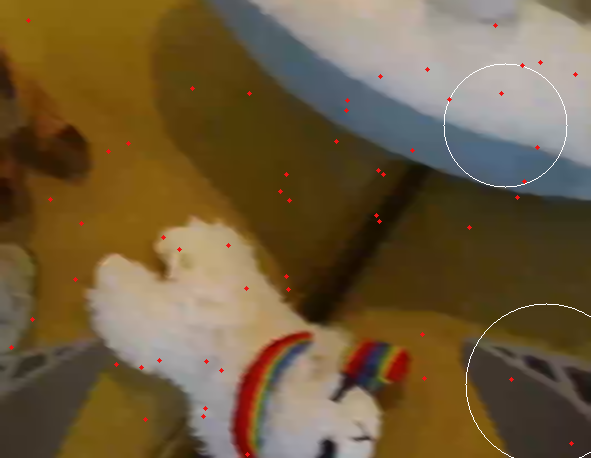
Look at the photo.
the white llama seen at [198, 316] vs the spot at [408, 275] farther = the spot at [408, 275]
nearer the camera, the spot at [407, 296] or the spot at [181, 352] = the spot at [181, 352]
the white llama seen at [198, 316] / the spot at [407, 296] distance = 4.9 inches
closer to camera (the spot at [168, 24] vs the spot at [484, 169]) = the spot at [484, 169]
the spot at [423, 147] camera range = 11.1 inches
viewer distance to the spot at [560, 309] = 11.6 inches
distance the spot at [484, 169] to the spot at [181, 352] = 7.0 inches
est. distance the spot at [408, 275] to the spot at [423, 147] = 3.3 inches
